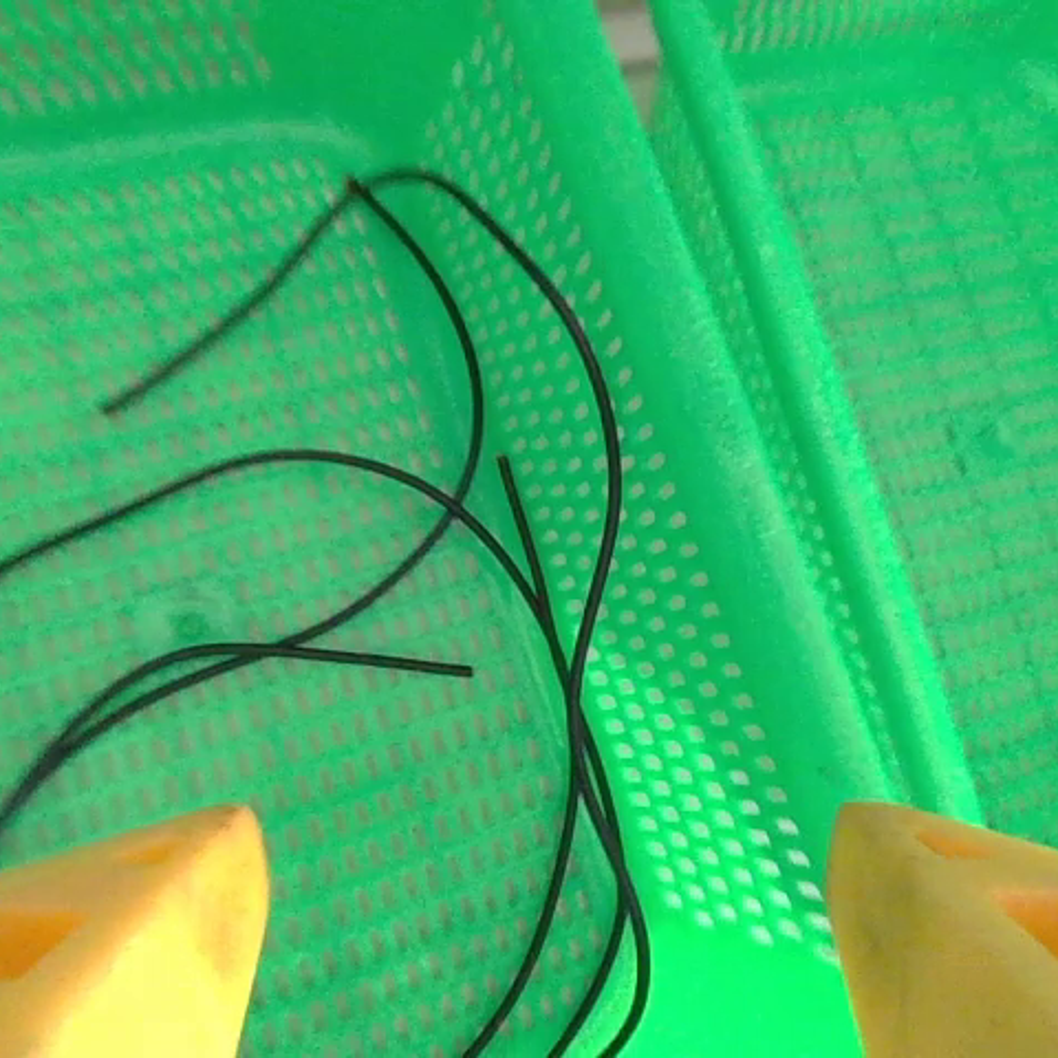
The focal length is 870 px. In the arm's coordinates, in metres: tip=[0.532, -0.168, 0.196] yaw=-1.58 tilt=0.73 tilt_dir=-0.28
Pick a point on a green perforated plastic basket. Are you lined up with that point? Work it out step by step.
Green perforated plastic basket: at (959, 208)
Going straight down, the gripper lands at: (414, 786)
Offset right in the image: about 0.202 m
Offset up in the image: about 0.210 m
Image right, in the arm's axes = (cos(yaw), sin(yaw)) = (cos(-1.58), sin(-1.58)) = (-0.009, -1.000)
Image up, in the arm's axes = (-sin(yaw), cos(yaw)) = (1.000, -0.009)
Move = offset right * image right + offset up * image up = 0.202 * (-0.009, -1.000) + 0.210 * (1.000, -0.009) = (0.208, -0.204) m
Goal = tip + move = (0.532, -0.168) + (0.208, -0.204) = (0.740, -0.372) m
Distance to move = sqrt(0.208^2 + (-0.204)^2) = 0.291 m
Lined up (within 0.02 m)? 0.291 >= 0.02, so no
